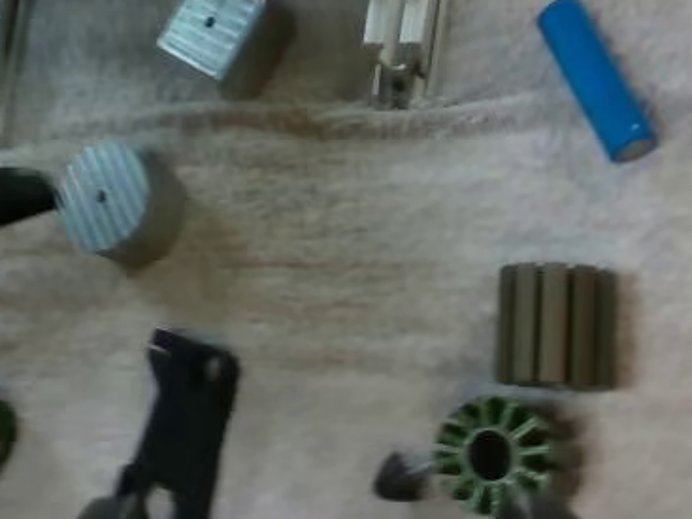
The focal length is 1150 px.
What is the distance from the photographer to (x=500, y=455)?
1.268 feet

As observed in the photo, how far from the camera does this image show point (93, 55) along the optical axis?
1.780 ft

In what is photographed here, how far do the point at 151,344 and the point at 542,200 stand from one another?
17.2 centimetres

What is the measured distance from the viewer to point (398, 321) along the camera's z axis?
0.449 metres

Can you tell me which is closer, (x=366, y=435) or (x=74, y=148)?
(x=366, y=435)

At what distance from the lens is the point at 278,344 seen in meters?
0.470

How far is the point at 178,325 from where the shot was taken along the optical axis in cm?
49.3

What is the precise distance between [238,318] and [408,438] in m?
0.091

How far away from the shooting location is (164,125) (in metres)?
0.516

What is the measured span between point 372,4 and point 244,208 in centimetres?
10.1

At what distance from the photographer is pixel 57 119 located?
1.785ft

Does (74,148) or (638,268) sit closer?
(638,268)

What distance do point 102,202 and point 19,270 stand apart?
76 millimetres

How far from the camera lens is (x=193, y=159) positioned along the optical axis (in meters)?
0.506

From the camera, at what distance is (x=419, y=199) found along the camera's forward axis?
0.456m

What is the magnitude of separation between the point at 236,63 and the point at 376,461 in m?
0.172

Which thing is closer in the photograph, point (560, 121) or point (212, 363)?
point (560, 121)

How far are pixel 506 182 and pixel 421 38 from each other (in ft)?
0.211

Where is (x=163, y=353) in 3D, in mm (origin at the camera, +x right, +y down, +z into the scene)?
(-77, 40, 479)

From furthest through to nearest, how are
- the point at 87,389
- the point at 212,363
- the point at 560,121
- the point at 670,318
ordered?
1. the point at 87,389
2. the point at 212,363
3. the point at 560,121
4. the point at 670,318

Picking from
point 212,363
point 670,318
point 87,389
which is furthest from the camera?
point 87,389

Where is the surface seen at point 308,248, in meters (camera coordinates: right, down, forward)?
(-0.015, -0.005, 0.473)

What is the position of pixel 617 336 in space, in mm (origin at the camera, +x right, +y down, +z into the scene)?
(95, 27, 413)
